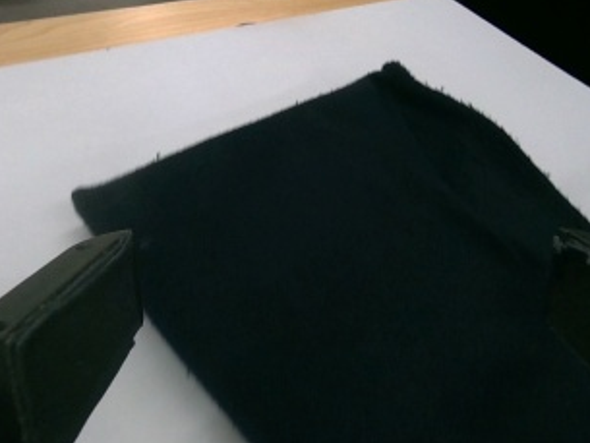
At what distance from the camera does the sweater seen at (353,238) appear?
23.1 centimetres
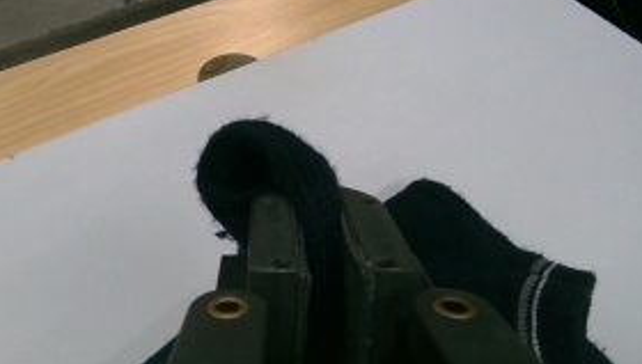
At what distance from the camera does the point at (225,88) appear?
30.0 centimetres
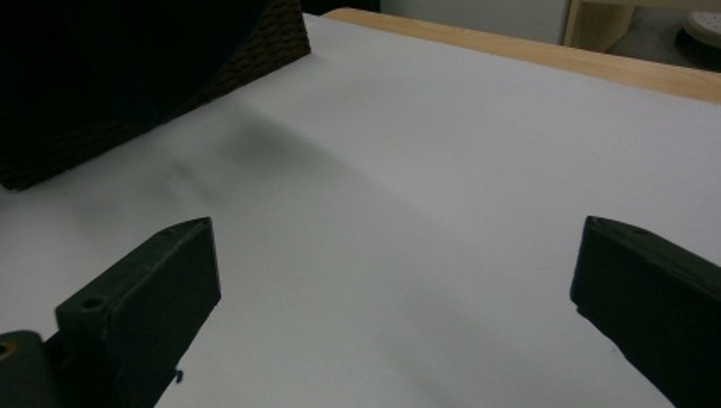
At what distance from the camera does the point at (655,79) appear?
36.1 centimetres
